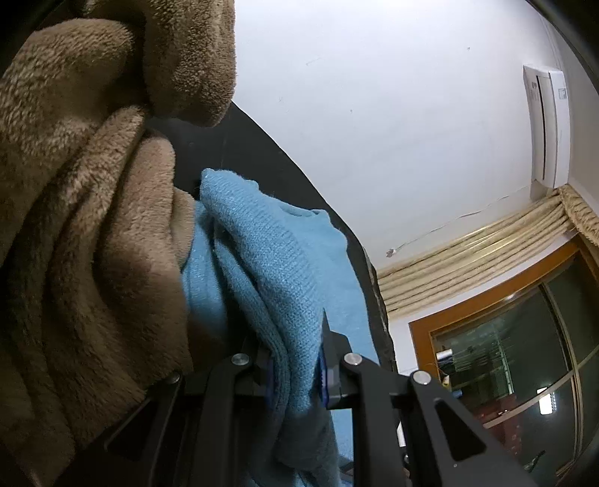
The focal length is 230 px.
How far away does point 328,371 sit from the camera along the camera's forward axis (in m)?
0.075

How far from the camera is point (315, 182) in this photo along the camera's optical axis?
3.698 feet

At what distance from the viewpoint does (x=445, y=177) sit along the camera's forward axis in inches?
41.00

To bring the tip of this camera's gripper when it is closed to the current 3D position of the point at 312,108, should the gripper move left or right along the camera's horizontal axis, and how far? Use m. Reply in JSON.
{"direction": "right", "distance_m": 0.077}

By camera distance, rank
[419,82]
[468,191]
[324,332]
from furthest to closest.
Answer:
[468,191], [419,82], [324,332]

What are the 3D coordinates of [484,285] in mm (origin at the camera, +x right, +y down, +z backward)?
(1289, 207, -1159)

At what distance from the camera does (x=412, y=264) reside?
4.646 feet

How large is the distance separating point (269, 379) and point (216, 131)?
241 millimetres

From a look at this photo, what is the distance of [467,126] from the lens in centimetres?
80.2

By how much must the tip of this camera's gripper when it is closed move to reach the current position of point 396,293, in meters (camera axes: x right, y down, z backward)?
(0.669, 0.215, -1.266)

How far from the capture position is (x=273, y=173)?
12.24 inches

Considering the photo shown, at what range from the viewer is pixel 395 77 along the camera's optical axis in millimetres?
706

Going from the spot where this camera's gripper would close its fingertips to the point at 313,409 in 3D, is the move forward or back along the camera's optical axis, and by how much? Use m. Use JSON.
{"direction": "back", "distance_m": 0.049}

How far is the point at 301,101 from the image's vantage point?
0.829 meters

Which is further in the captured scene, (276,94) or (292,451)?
(276,94)

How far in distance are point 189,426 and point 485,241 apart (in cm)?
170.6

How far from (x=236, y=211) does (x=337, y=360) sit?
75 millimetres

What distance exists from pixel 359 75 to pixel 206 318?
1.055 m

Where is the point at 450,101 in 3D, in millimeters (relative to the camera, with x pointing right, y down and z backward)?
(754, -744, -731)

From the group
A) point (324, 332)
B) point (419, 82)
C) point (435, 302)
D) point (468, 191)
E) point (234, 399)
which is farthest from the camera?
point (435, 302)

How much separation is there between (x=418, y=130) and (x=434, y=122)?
0.108 metres

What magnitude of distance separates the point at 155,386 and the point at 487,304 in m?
1.721

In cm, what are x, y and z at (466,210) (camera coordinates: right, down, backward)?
(114.3, -29.4, -119.4)

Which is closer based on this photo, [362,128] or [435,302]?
[362,128]

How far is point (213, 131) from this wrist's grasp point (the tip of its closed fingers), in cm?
20.4

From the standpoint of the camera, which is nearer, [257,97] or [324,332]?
[324,332]

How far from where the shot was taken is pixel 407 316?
1386 millimetres
